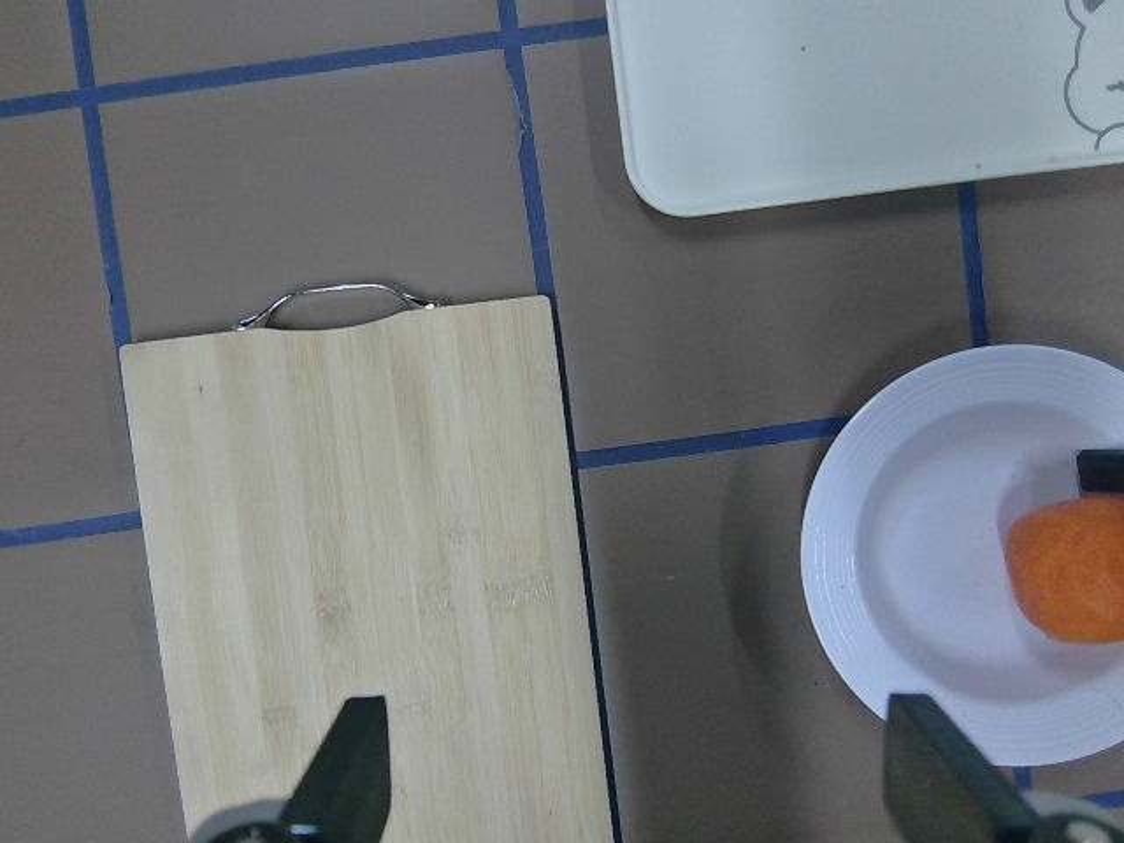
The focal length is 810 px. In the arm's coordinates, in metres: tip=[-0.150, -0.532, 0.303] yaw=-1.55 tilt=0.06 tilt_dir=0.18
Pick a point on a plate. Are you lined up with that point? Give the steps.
Plate: at (970, 443)
Spot straight below the gripper: (594, 501)
Offset right in the picture ≈ 0.205 m
Offset up in the picture ≈ 0.034 m
Picture right, in the arm's axes = (cos(yaw), sin(yaw)) = (cos(-1.55), sin(-1.55)) = (0.021, -1.000)
Picture up, in the arm's axes = (-sin(yaw), cos(yaw)) = (1.000, 0.021)
Move = offset right × picture right + offset up × picture up = 0.205 × (0.021, -1.000) + 0.034 × (1.000, 0.021) = (0.038, -0.204) m
New position = tip + move = (-0.150, -0.532) + (0.038, -0.204) = (-0.112, -0.736) m
Length of the move = √(0.038² + (-0.204)²) = 0.208 m
Lined up (within 0.02 m)? 0.208 ≥ 0.02, so no
